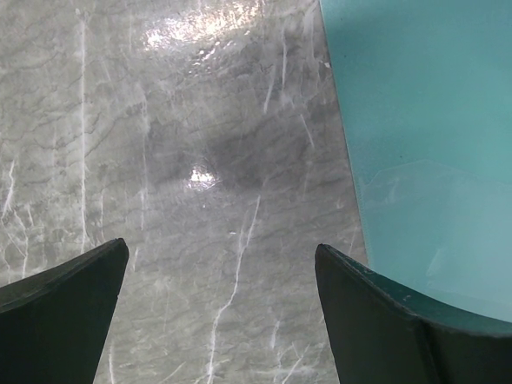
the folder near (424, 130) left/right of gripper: right
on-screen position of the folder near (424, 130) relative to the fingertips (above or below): above
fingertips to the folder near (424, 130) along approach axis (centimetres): 7.1
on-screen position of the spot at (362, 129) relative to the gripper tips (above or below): above
